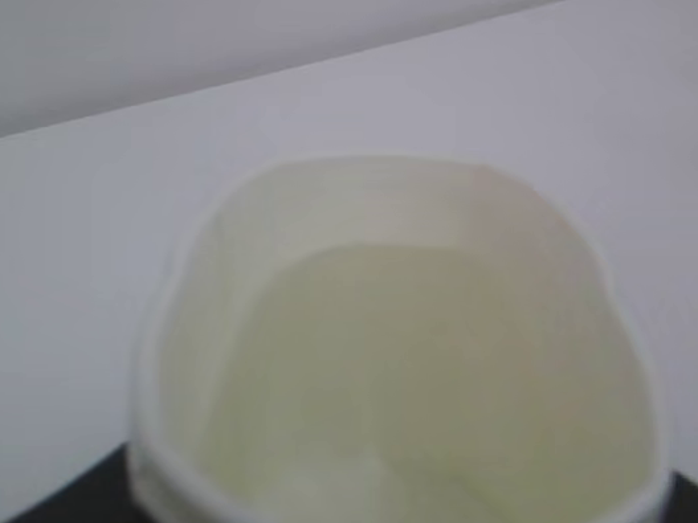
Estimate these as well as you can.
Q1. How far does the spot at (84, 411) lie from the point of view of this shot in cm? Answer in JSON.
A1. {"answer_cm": 19.3}

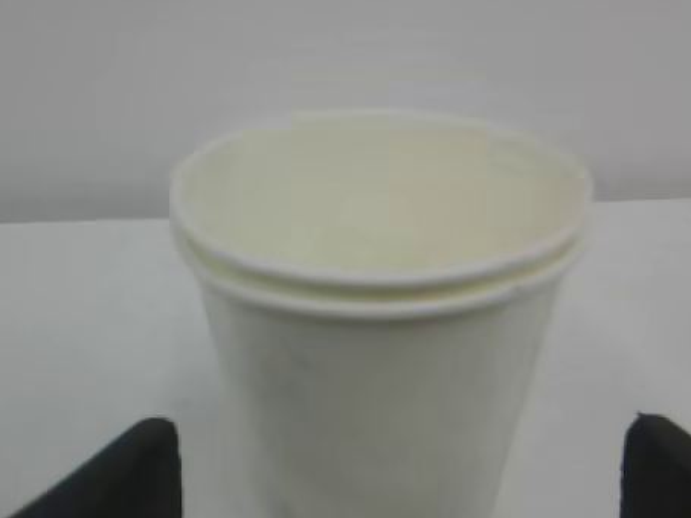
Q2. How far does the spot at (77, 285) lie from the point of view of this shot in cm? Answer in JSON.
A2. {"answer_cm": 27.4}

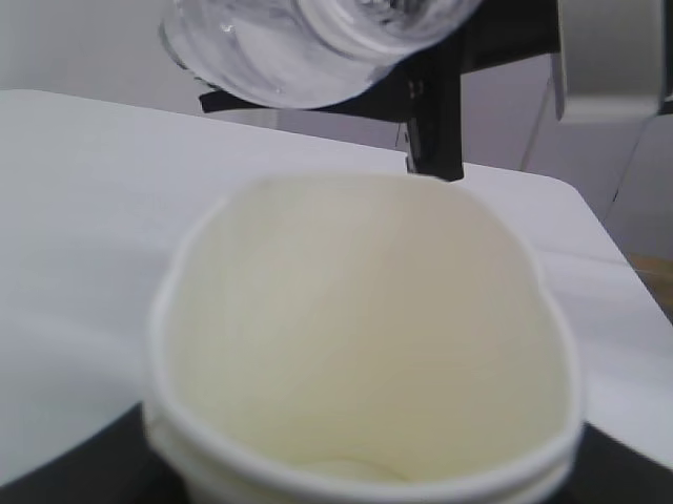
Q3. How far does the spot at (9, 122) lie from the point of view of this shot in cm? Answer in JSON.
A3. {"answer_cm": 45.8}

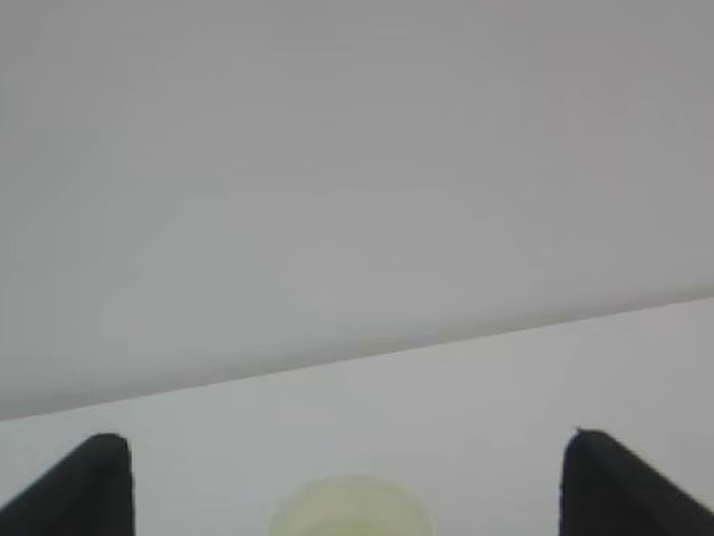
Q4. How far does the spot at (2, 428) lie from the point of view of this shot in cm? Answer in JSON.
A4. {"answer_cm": 52.3}

